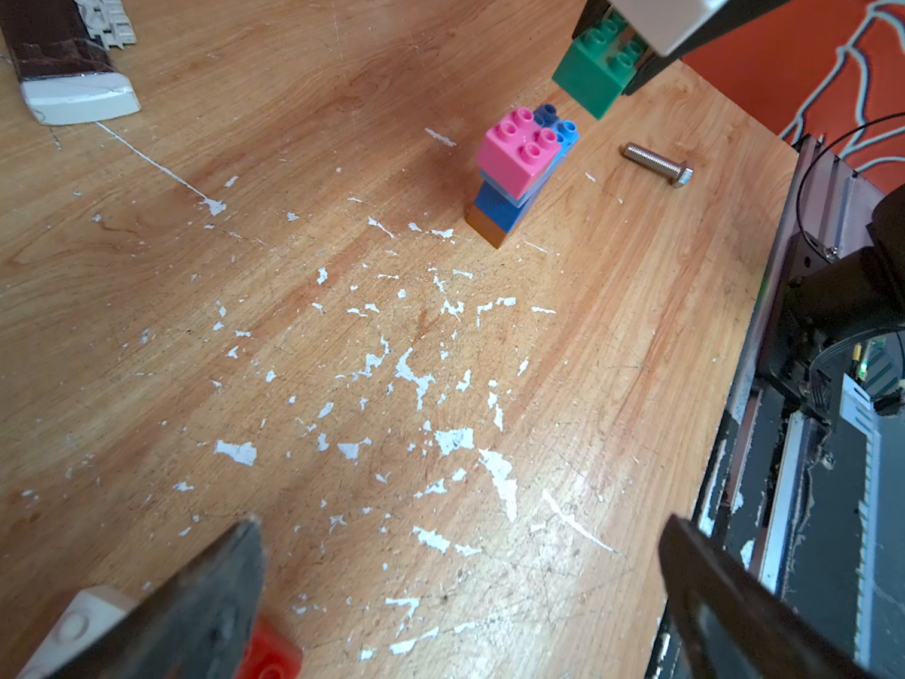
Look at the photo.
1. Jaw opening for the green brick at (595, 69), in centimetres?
Around 2.7 centimetres, I'd say.
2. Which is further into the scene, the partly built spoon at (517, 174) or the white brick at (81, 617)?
The more distant is the partly built spoon.
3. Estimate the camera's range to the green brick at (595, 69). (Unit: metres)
It's 0.158 metres away.
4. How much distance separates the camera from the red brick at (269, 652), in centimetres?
Roughly 15.5 centimetres from the viewpoint.
